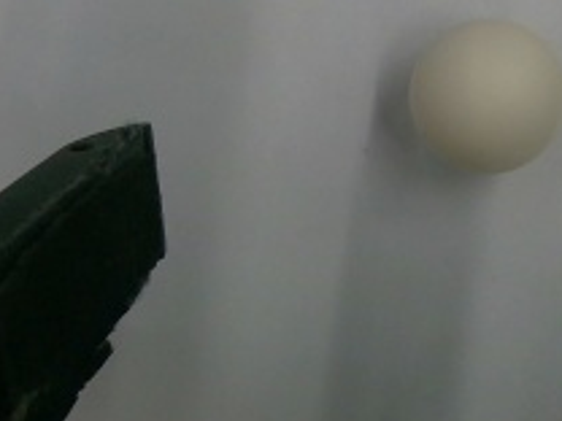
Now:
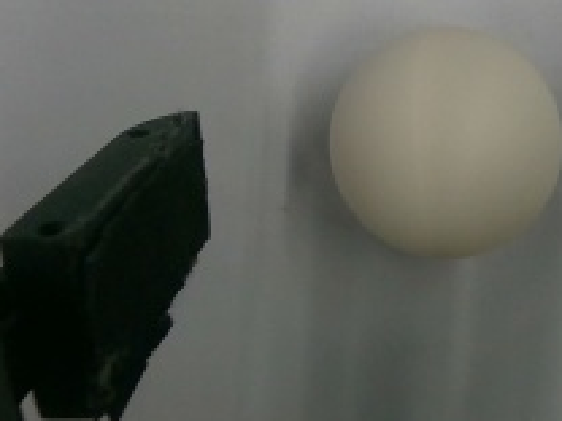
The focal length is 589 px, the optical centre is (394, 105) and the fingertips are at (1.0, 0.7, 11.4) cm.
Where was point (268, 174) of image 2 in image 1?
[355, 124]
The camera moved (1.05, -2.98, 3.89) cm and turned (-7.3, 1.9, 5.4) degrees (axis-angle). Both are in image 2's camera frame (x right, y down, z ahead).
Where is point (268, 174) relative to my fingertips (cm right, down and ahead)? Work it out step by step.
Match in image 1: (355, 124)
Lens distortion: small
Corrected for the turn = (355, 124) rotated by (7.3, -1.9, -5.4) degrees = (334, 53)
Parallax in y = 53 - 174 = -121 px
Pixels from centre = 53 - 105 = -52 px
Depth = (focal length * move down - pixels from centre * move ahead) / parallax = (589 * (-2.98) - (-52) * 3.89) / (-121) = (-1755.22 - (-202.28)) / (-121) = -1552.94 / (-121) = 12.8 cm
Right of the camera = (x - centre x) * depth / focal length = (268 - 394) * 12.8 / 589 = -2.7 cm
Down from the camera = (y - centre y) * depth / focal length = (174 - 105) * 12.8 / 589 = 1.5 cm
Offset = (right, down, depth) - fingertips = (-2.7, 1.5, 12.8) - (1.0, 0.7, 11.4) = (-3.7, 0.8, 1.4) cm
Would closing now pinch that exact spot? maybe
